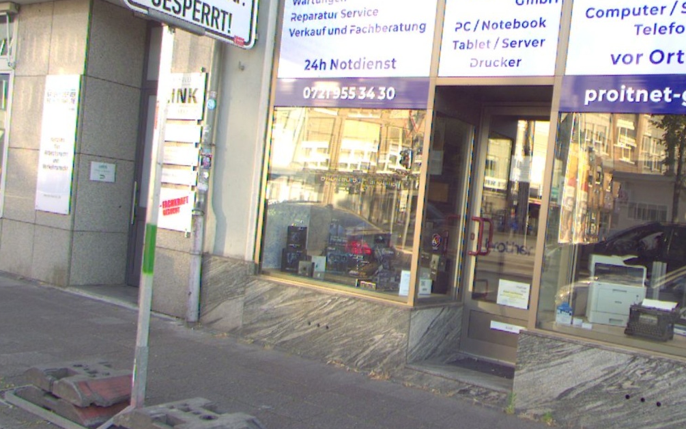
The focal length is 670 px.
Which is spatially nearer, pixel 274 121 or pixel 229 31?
pixel 229 31

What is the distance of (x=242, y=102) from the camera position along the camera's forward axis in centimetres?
670

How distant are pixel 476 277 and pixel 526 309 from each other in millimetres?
555

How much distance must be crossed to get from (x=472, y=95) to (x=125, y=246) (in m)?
5.06

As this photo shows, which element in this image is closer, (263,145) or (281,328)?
(281,328)

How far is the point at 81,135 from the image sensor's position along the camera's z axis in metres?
8.36

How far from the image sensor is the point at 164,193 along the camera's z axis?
7294 mm

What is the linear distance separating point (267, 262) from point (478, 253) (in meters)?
2.08

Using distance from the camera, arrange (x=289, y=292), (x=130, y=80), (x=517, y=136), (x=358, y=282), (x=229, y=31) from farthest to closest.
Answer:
(x=517, y=136)
(x=130, y=80)
(x=358, y=282)
(x=289, y=292)
(x=229, y=31)

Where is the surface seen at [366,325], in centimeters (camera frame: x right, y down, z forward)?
(21, 88, 556)

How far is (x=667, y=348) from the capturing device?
13.6ft

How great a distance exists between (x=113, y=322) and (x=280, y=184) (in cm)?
205

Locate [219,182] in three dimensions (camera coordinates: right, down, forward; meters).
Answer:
(-1.17, -0.30, 6.88)

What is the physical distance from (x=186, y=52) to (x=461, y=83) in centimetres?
326

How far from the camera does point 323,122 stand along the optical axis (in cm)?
758

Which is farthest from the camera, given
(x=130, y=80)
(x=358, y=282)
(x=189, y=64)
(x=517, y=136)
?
(x=517, y=136)

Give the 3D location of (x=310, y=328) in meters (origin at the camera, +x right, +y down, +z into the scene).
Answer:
(-0.27, 0.96, 5.96)

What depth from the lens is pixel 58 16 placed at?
8.73m

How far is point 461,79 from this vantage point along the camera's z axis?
521cm

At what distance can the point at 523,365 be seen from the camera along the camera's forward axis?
5.57 m

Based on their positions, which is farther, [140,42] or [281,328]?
[140,42]

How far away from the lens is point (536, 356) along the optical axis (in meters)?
4.57

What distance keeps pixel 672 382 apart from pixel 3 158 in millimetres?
8428
